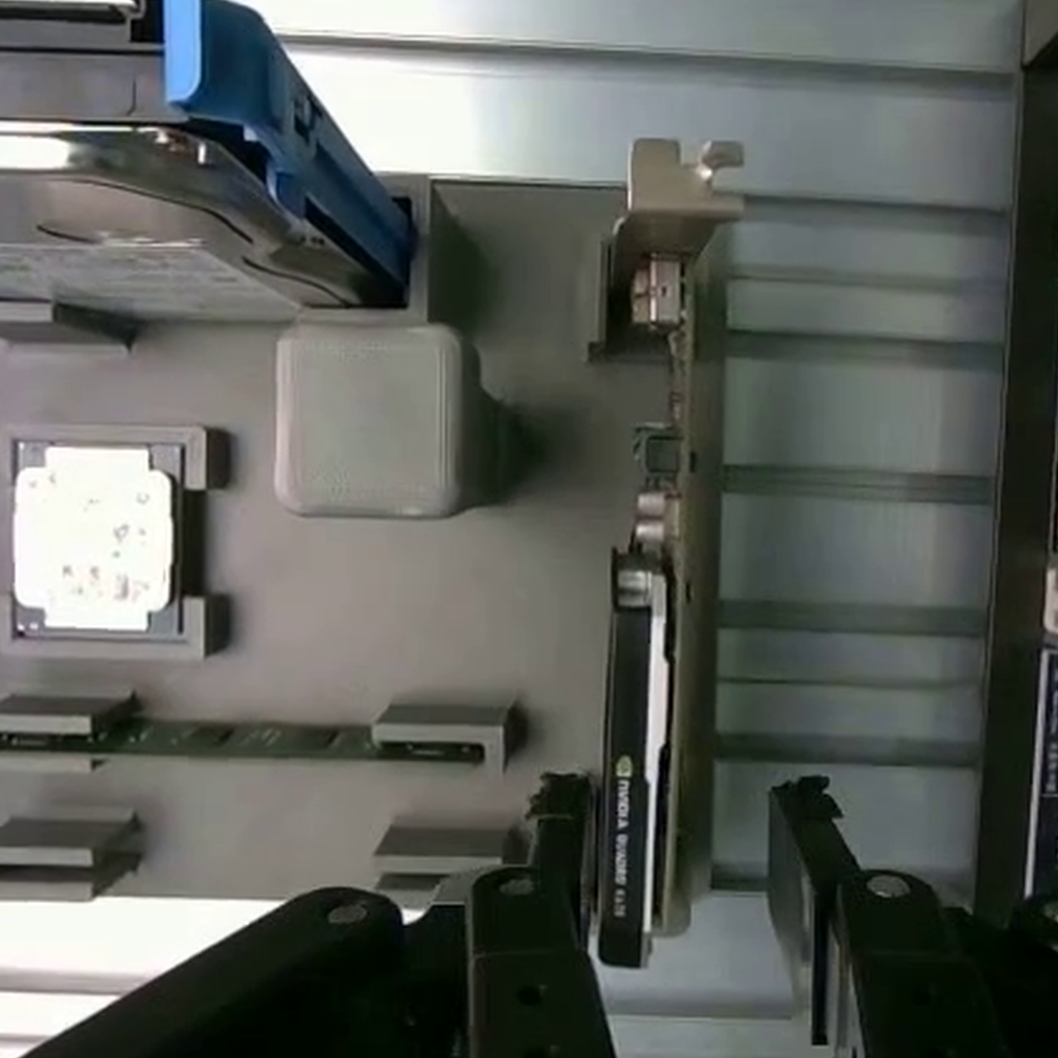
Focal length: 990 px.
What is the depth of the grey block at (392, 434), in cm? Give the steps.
Actual span ≈ 2.8 cm
Opposite edges: (392, 325), (392, 516)
Span in pixels = 516 − 325 = 191 px
Distance = focal length × actual span ÷ span in pixels = 990 × 2.8 ÷ 191 = 14.5 cm
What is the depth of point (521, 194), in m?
0.285
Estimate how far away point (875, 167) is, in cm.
28.9
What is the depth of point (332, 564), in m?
0.287
